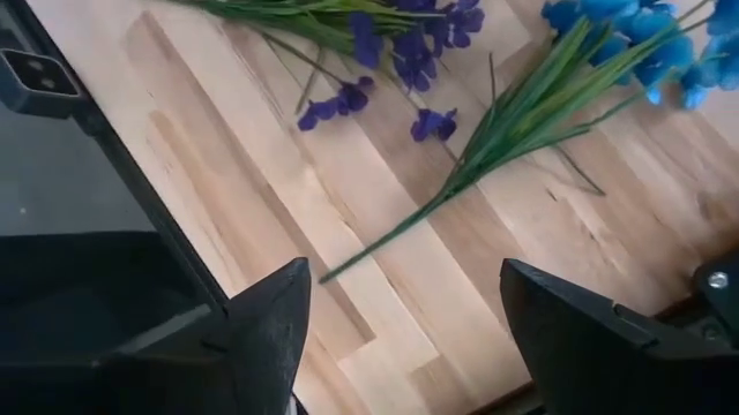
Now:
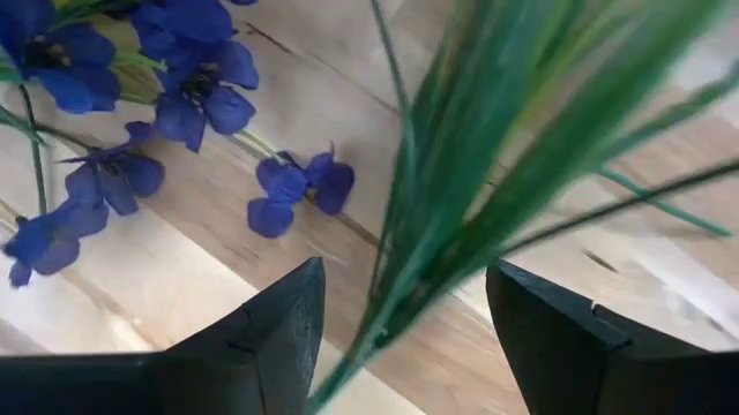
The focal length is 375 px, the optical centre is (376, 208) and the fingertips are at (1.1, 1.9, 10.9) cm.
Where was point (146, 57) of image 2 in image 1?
[397, 53]
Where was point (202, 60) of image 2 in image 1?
[418, 62]
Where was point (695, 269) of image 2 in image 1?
[589, 209]
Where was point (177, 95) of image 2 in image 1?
[409, 70]
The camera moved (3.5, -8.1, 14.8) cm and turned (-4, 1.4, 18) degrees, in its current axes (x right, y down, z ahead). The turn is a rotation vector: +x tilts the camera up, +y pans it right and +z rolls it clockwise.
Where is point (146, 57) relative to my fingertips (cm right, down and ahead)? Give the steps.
In image 1: (397, 53)
Lens distortion: small
Without the rotation = (397, 53) rotated by (4, -1.4, -18) degrees = (334, 24)
Disparity in x = 334 - 146 = 188 px
Pixels from centre = 334 - 376 = -42 px
Depth = (focal length * move right - pixels from centre * move ahead) / disparity = (375 * 3.5 - (-42) * 14.8) / 188 = (1312.5 - (-621.6)) / 188 = 1934.1 / 188 = 10.3 cm
Right of the camera = (x - centre x) * depth / focal length = (146 - 376) * 10.3 / 375 = -6.3 cm
Down from the camera = (y - centre y) * depth / focal length = (57 - 208) * 10.3 / 375 = -4.1 cm
Offset = (right, down, depth) - fingertips = (-6.3, -4.1, 10.3) - (1.1, 1.9, 10.9) = (-7.4, -6.0, -0.6) cm
Would the fingertips close on that exact spot? no
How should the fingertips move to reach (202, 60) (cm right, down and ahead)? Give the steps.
In image 1: (418, 62)
Lens distortion: small
Without the rotation = (418, 62) rotated by (4, -1.4, -18) degrees = (357, 27)
Disparity in x = 357 - 202 = 155 px
Pixels from centre = 357 - 376 = -19 px
Depth = (focal length * move right - pixels from centre * move ahead) / disparity = (375 * 3.5 - (-19) * 14.8) / 155 = (1312.5 - (-281.2)) / 155 = 1593.7 / 155 = 10.3 cm
Right of the camera = (x - centre x) * depth / focal length = (202 - 376) * 10.3 / 375 = -4.8 cm
Down from the camera = (y - centre y) * depth / focal length = (60 - 208) * 10.3 / 375 = -4.1 cm
Offset = (right, down, depth) - fingertips = (-4.8, -4.1, 10.3) - (1.1, 1.9, 10.9) = (-5.9, -6.0, -0.6) cm
Would the fingertips close on that exact spot? no
